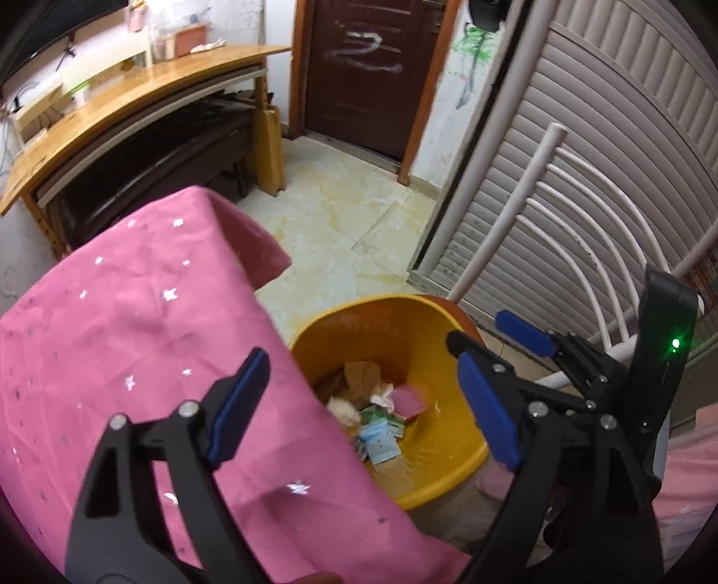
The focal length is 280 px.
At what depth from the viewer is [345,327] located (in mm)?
335

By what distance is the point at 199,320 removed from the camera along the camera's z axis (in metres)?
0.153

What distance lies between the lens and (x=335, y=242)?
121.5cm

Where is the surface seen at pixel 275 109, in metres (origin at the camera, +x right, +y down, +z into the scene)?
(-0.376, -0.740, 0.968)

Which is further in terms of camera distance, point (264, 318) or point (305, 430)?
point (264, 318)

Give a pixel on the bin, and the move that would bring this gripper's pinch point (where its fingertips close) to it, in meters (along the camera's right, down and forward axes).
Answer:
(440, 324), offset (0.094, 0.015, 0.197)

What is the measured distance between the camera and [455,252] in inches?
35.44

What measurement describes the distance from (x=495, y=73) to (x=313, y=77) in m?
1.357

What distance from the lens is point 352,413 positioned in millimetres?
425

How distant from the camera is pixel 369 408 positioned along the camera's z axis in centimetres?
42.9

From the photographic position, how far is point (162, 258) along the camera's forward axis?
0.560 ft

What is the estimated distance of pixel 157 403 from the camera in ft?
0.393

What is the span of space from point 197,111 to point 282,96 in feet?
2.569

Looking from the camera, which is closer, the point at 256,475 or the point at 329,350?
the point at 256,475

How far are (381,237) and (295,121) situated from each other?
105.6 centimetres

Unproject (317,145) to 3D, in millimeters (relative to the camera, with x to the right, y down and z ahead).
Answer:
(-307, -910, 1651)

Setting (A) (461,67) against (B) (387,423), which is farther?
(A) (461,67)

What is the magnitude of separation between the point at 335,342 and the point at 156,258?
243 millimetres
